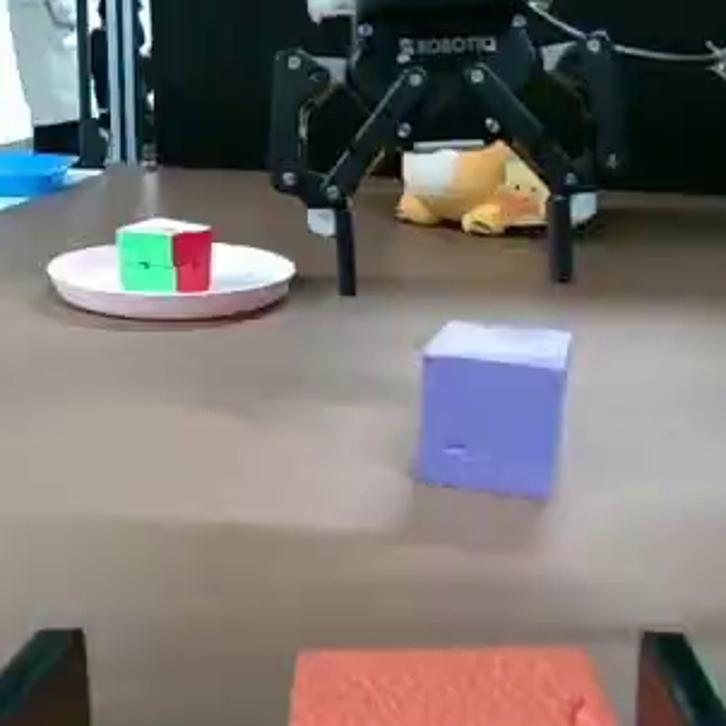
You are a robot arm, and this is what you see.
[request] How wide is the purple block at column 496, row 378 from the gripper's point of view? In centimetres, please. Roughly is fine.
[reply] 6 centimetres.
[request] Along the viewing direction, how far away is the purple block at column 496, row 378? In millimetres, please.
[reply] 395 millimetres.
